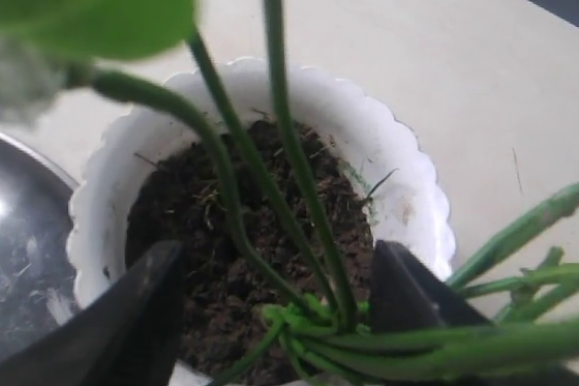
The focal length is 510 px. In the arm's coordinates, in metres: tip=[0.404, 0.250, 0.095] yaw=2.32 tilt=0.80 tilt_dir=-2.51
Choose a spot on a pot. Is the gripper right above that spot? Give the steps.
Pot: at (359, 127)
Where the gripper would land: (252, 311)
Gap right in the picture ~ 0.037 m
Gap up in the picture ~ 0.066 m
Picture right, in the arm's axes = (cos(yaw), sin(yaw)) = (cos(2.32), sin(2.32)) = (-0.681, 0.732)
Picture up, in the arm's axes = (-sin(yaw), cos(yaw)) = (-0.732, -0.681)
Move = gap right * picture right + gap up * picture up = 0.037 * (-0.681, 0.732) + 0.066 * (-0.732, -0.681) = (-0.074, -0.018) m
Target = tip + move = (0.404, 0.250) + (-0.074, -0.018) = (0.330, 0.232) m
Distance to move = sqrt((-0.074)**2 + (-0.018)**2) = 0.076 m
Lined up (within 0.02 m)? 0.076 >= 0.02, so no
